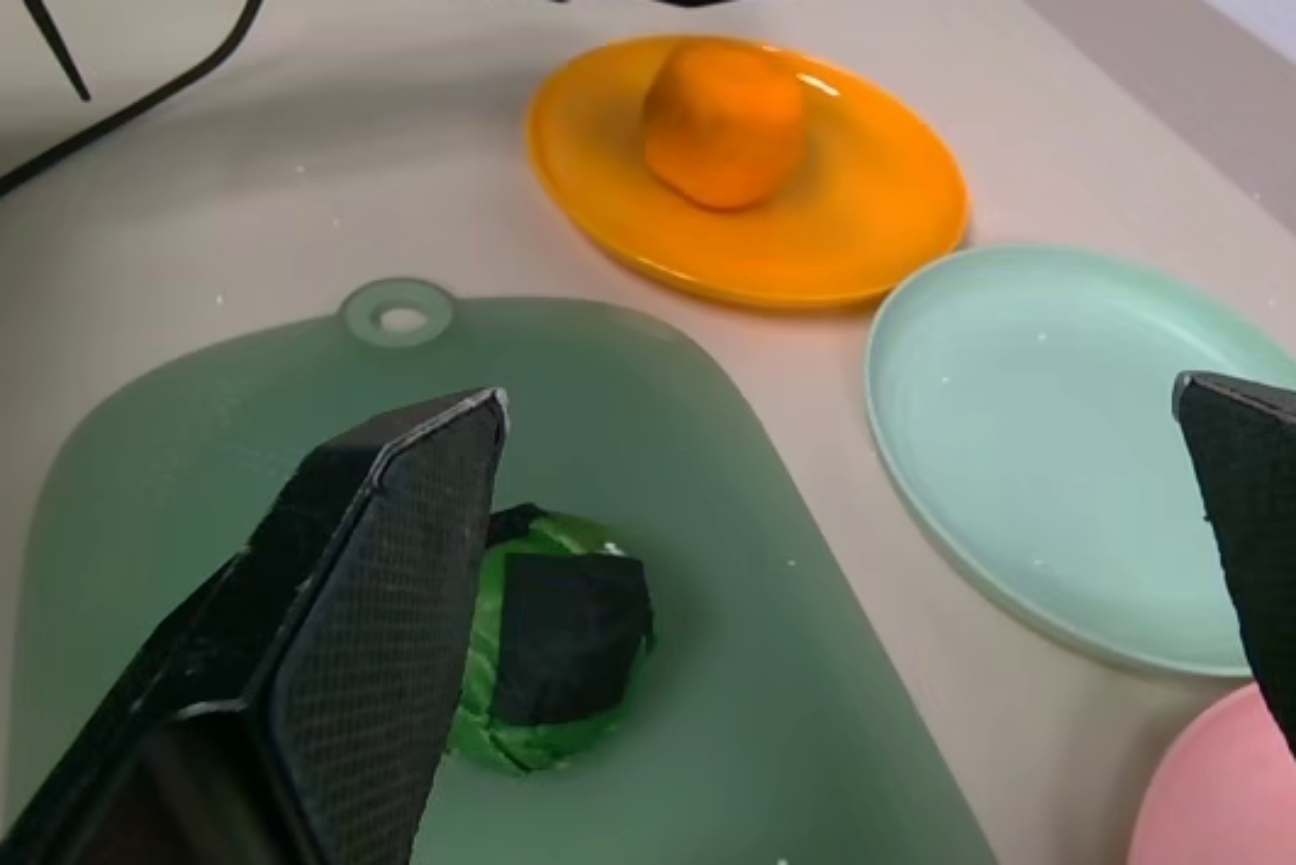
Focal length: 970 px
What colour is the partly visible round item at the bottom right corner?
The item in the bottom right corner is pink.
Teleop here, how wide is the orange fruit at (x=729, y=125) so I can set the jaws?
Approx. 70 millimetres.
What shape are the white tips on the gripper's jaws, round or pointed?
The jaws are black, not white, and their tips are pointed.
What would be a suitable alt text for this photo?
A gripper's two dark jaws reach over a cutting mat holding a round item, with colourful plates nearby on a pale table.
